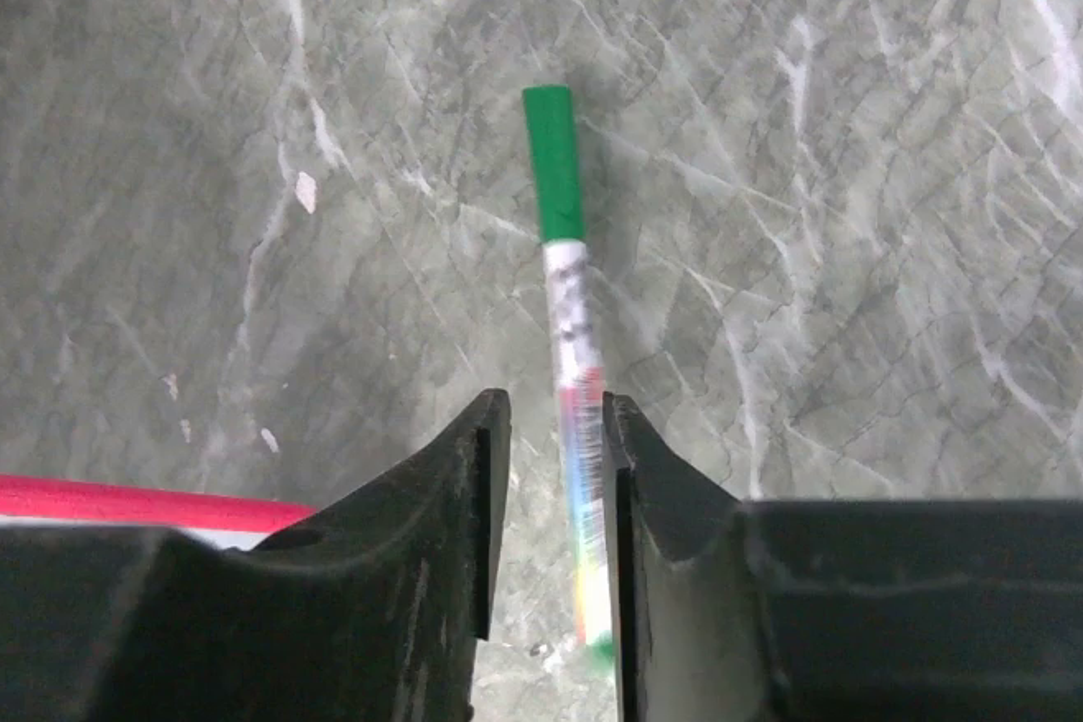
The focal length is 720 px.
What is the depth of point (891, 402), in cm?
16.8
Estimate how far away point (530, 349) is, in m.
0.190
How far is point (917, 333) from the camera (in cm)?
16.5
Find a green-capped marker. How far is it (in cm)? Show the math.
Pixel: (567, 311)
Endpoints: (548, 87), (603, 646)
Span in the image = √((603 − 548)² + (646 − 87)²) = 562 px
Physical span ≈ 14.3 cm
Depth = focal length × physical span / span in the image = 720 × 14.3 / 562 = 18.3 cm
